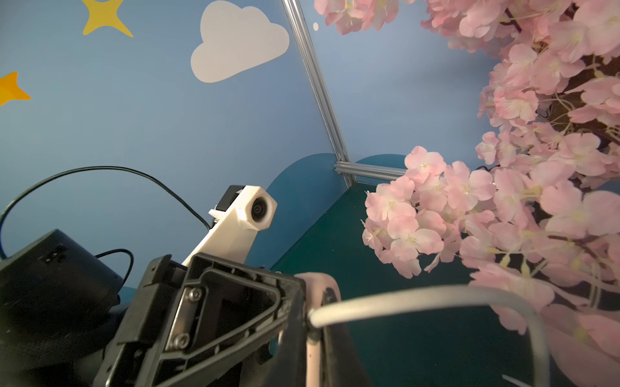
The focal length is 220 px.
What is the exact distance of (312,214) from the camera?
82.0cm

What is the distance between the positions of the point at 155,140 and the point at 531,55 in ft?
2.136

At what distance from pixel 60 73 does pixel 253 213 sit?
52.0cm

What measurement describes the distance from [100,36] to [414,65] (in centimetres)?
67.3

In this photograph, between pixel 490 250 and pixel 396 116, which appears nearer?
pixel 490 250

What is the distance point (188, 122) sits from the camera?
1.797ft

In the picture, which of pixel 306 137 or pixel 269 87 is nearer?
pixel 269 87

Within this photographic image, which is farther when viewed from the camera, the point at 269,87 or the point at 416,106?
the point at 269,87

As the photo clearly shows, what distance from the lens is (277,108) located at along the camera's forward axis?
0.694m

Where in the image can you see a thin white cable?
(402, 298)

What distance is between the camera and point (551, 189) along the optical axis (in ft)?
0.501

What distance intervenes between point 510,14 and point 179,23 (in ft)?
2.032

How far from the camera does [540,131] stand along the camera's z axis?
0.236 meters

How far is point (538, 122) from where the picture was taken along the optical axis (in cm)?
24.3

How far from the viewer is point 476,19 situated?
189 mm

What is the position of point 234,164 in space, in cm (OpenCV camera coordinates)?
(-21.9, -4.7, 62.9)

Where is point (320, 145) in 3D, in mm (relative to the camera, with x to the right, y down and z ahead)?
(38, -124, 812)

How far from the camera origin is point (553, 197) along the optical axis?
15.1 centimetres
